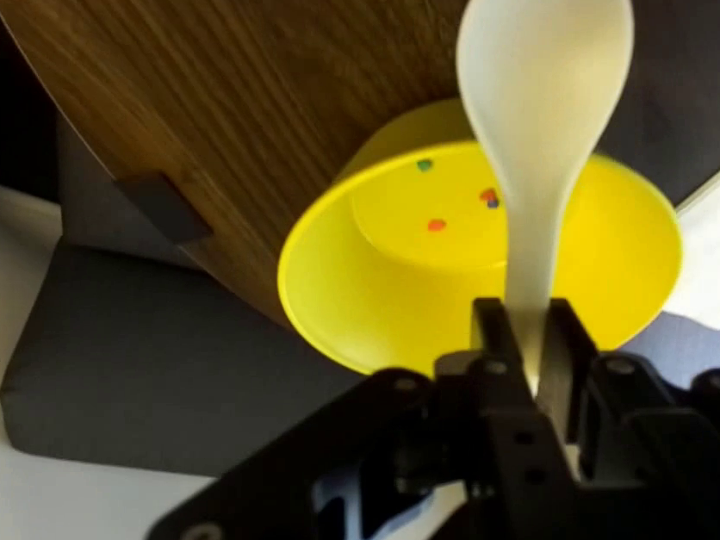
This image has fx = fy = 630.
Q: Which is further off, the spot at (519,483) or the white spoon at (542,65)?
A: the white spoon at (542,65)
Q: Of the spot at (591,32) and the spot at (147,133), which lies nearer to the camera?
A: the spot at (591,32)
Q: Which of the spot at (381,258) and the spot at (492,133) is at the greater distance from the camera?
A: the spot at (381,258)
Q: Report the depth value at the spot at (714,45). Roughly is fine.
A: about 0.25 m
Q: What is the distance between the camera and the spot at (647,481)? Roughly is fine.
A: about 0.09 m
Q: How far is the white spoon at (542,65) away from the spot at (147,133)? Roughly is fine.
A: about 0.22 m
